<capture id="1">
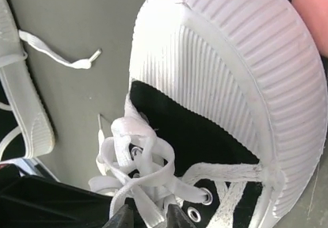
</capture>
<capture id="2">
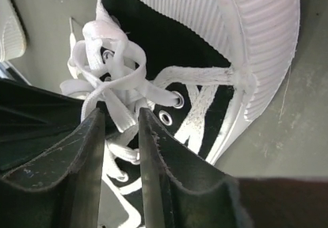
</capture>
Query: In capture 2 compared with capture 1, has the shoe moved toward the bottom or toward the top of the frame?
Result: toward the top
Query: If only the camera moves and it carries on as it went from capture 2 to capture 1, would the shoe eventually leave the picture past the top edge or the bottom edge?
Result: the bottom edge
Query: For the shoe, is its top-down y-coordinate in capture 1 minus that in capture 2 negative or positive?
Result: positive
